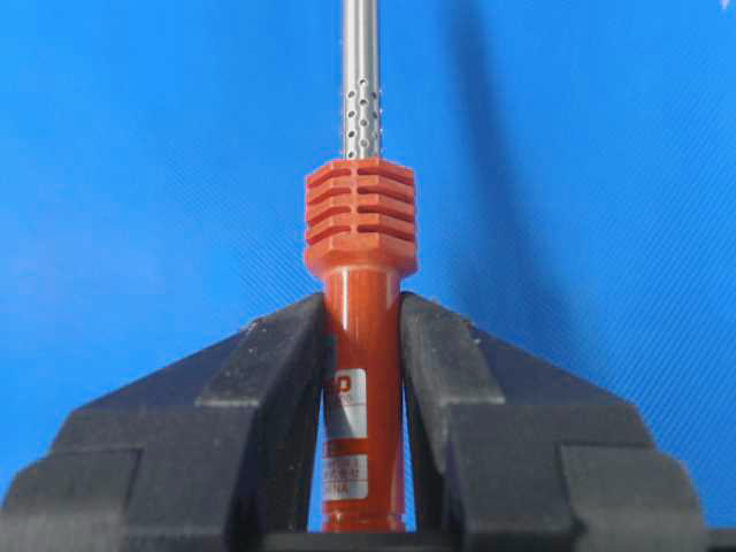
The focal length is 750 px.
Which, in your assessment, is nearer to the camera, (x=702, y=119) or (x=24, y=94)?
(x=702, y=119)

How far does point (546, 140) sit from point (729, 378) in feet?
0.233

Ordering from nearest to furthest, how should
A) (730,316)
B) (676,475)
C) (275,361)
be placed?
1. (676,475)
2. (275,361)
3. (730,316)

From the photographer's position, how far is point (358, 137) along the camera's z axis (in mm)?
157

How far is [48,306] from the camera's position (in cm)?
23.4

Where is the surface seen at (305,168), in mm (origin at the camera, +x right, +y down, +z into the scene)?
(-16, -34, 212)

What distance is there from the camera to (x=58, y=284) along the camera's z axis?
9.25 inches

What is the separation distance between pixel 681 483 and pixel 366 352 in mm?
81

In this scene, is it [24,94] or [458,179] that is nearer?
[458,179]

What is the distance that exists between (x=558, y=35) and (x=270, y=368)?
0.451 ft

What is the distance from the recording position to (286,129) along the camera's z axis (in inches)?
8.59

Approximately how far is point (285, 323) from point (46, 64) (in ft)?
0.637

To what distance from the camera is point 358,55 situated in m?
0.160

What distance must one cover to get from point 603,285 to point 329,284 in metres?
0.065

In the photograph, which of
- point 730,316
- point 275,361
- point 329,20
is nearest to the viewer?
point 275,361

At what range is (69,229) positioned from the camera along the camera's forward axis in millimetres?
240

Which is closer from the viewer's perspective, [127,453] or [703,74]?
[127,453]

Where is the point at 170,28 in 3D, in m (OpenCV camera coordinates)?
(-0.064, -0.086, 0.248)

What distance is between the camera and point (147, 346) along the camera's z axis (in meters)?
0.215

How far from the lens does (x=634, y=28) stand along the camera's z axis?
0.613ft

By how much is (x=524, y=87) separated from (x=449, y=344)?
10.7 centimetres

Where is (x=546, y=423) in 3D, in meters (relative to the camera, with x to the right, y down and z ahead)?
(0.019, 0.015, 0.079)

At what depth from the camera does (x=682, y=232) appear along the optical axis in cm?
16.9
